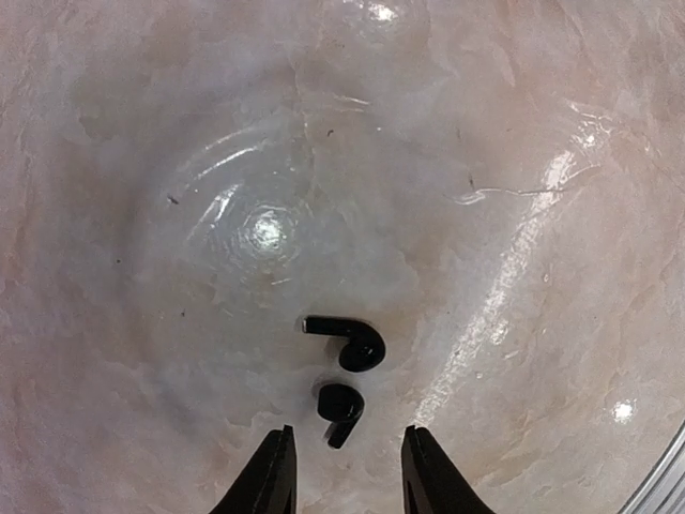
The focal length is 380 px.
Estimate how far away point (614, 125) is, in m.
0.129
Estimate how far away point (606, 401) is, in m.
0.145
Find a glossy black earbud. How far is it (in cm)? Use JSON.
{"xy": [362, 353], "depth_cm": 13.6}
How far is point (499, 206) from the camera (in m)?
0.135
